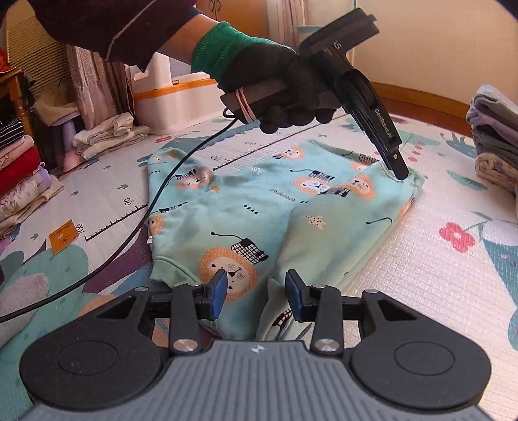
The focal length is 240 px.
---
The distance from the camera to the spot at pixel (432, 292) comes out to 18.0 cm.
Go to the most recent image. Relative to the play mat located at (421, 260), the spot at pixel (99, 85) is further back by 41.9 cm.
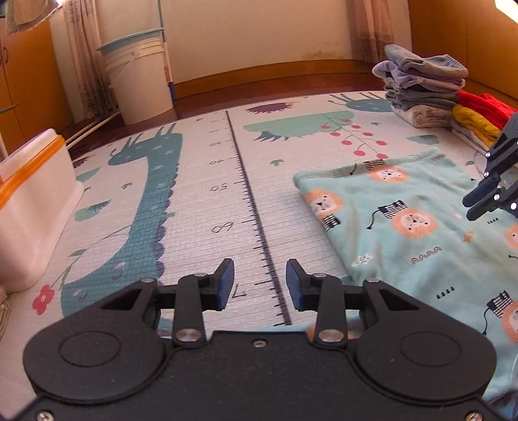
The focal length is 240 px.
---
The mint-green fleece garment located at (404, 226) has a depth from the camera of 26.0 cm.
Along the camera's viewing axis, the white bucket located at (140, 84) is 94.0 cm out.
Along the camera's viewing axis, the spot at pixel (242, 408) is 3.6 cm out.
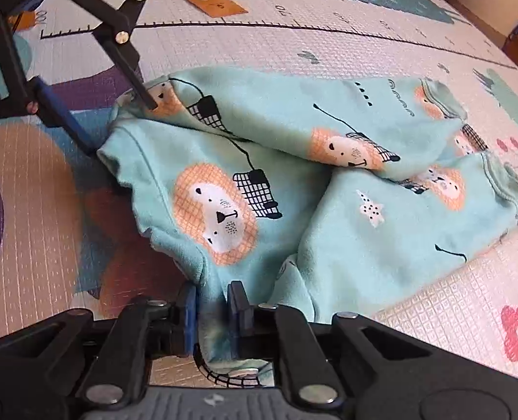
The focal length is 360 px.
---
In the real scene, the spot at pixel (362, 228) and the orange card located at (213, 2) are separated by 35.2 cm, point to point.
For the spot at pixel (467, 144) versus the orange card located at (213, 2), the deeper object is the orange card located at (213, 2).
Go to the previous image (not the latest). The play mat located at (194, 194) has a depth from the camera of 39.5 cm.
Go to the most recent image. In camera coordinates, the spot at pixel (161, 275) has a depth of 19.3 cm.
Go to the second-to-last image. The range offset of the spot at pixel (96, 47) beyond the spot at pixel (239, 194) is 53.0 cm.
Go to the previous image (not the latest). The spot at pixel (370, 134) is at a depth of 49.6 cm.
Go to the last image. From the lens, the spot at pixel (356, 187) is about 22.8 cm away.
